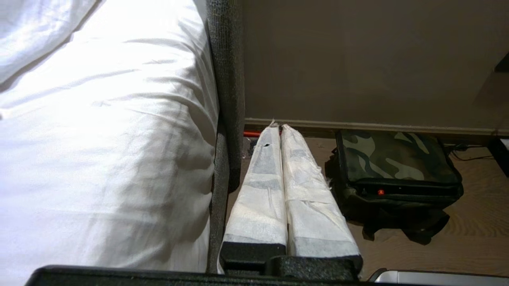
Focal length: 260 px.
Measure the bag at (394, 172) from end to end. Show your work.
True size ≈ 28.9 cm
Edges: (390, 227), (398, 131)
Size in pixels = √((398 - 390)² + (227 - 131)²) = 96 px
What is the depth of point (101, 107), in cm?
26.4
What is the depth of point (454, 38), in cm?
69.9
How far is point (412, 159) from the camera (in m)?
0.731
